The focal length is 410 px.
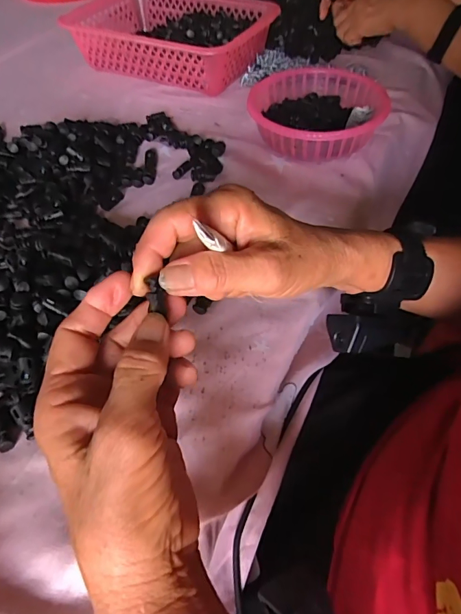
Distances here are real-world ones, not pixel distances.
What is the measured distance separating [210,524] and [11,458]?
0.146 meters

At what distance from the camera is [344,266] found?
26.5 cm

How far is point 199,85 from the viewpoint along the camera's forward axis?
0.579m

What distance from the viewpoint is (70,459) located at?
0.598 feet

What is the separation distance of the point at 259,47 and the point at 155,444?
0.625 metres

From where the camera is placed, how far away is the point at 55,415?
191 millimetres

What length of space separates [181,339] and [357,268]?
0.129m

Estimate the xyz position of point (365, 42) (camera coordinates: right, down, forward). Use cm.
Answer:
(22.1, -43.5, 64.7)

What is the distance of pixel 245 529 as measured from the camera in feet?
1.047

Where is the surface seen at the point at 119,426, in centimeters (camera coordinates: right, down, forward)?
(-4.5, 4.8, 17.1)

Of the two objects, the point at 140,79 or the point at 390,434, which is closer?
the point at 390,434

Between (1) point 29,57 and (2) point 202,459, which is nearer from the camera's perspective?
(2) point 202,459

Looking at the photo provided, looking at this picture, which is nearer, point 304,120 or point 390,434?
point 390,434

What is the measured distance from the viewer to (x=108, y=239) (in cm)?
37.8

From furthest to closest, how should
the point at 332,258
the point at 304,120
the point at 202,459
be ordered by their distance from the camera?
the point at 304,120, the point at 202,459, the point at 332,258

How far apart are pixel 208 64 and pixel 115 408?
513mm

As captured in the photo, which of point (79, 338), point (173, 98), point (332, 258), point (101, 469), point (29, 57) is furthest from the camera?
point (29, 57)

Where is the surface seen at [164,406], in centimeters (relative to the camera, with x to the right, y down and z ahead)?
(-3.7, 5.7, 24.2)

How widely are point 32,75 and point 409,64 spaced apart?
1.940 ft

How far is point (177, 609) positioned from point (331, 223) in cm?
35.7

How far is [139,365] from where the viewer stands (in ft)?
0.618

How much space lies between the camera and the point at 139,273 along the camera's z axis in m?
0.221

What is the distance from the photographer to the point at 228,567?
0.309m
